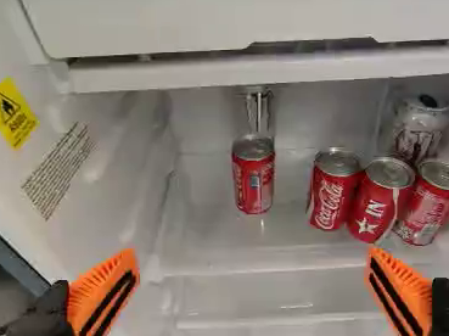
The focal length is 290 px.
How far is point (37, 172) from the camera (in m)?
0.180
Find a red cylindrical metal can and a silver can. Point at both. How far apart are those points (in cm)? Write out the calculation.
Red cylindrical metal can: at (387, 183), depth ≈ 31.9 cm
Silver can: at (416, 126), depth ≈ 33.7 cm
Gap across the image ≈ 7.9 cm
Depth gap = 33.7 − 31.9 = 1.8 cm
Distance = √(gap across the image² + depth gap²) = √(7.9² + 1.8²) = 8.1 cm
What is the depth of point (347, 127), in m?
0.533
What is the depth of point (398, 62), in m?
0.196
